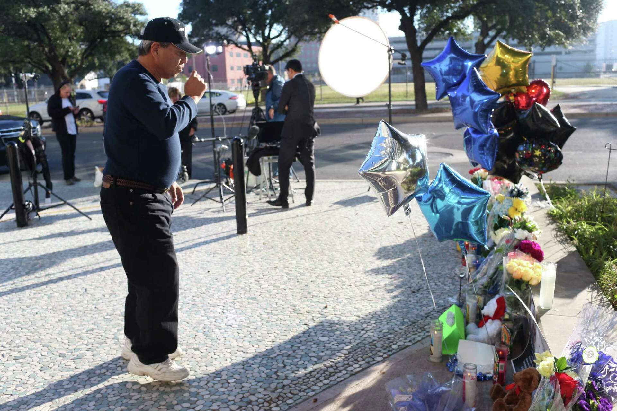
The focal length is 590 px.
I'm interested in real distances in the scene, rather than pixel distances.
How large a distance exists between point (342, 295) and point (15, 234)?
436 cm

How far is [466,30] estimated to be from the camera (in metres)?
30.7

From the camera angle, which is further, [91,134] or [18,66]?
[18,66]

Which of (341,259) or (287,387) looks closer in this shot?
(287,387)

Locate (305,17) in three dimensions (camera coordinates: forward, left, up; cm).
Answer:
(2217, 13, 704)

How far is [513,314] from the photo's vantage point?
3.71 metres

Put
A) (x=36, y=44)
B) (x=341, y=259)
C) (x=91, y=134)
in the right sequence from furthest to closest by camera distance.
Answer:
(x=36, y=44), (x=91, y=134), (x=341, y=259)

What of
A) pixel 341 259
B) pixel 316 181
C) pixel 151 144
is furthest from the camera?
pixel 316 181

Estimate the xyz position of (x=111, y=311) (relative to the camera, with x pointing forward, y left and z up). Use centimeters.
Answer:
(459, 153, -83)

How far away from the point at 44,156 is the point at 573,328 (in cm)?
767

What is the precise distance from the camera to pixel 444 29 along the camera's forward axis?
25.0 m

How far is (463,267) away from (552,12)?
19034 millimetres

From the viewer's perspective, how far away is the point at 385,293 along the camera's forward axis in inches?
189

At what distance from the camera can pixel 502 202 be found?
4.98 metres

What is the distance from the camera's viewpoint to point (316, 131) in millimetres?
7840

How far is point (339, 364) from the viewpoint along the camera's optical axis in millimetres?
3652

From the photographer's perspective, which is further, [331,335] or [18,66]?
[18,66]

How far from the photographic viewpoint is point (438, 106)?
2472 centimetres

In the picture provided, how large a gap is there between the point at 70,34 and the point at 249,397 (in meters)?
25.7

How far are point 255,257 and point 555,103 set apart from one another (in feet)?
67.2

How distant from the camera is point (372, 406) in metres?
3.18

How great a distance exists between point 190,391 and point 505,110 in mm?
3639

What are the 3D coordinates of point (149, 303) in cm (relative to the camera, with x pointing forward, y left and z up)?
(329, 88, -54)
